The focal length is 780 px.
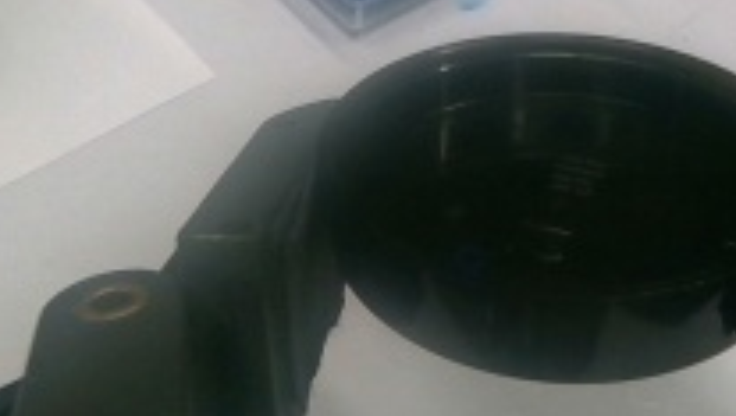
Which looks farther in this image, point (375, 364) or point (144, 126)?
point (144, 126)

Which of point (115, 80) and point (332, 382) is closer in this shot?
point (332, 382)

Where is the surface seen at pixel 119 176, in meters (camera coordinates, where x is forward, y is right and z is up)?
(0.183, -0.055, 0.008)

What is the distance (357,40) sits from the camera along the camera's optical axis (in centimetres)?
21.2

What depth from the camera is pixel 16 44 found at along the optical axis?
0.201 metres

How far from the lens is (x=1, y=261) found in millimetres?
170

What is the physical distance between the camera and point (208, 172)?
0.611ft

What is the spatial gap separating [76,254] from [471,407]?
0.088 metres

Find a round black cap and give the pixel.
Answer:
(570, 229)

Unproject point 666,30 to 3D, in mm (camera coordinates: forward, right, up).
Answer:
(227, 93, 55)

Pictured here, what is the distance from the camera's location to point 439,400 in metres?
0.161

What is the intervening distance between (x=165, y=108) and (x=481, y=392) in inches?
3.96

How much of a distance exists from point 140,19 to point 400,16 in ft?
0.226

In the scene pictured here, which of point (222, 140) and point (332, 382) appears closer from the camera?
point (332, 382)

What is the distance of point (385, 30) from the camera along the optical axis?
216 mm

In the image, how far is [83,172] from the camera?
18.3cm

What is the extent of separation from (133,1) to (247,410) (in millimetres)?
164

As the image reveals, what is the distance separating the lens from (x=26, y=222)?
0.576 ft
